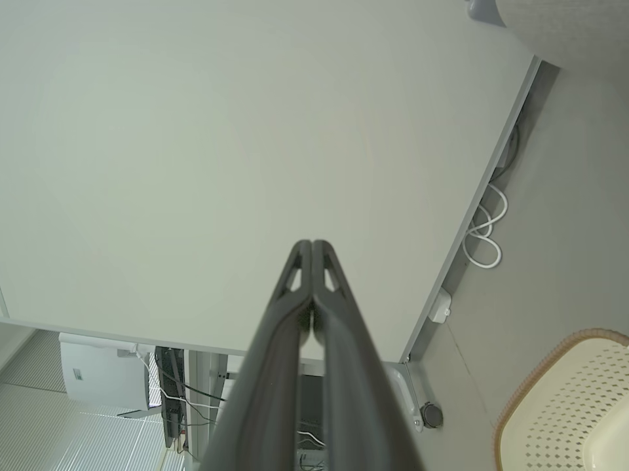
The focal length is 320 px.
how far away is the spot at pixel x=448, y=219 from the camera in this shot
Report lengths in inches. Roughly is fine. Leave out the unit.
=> 30
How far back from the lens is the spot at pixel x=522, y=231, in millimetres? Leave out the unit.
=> 684
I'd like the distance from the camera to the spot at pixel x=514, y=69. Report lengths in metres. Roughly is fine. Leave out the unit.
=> 0.62
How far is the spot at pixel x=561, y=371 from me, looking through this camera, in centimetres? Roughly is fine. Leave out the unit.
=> 40
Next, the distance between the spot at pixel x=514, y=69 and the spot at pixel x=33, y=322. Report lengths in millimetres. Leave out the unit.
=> 1357
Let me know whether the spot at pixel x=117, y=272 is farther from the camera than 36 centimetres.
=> Yes.
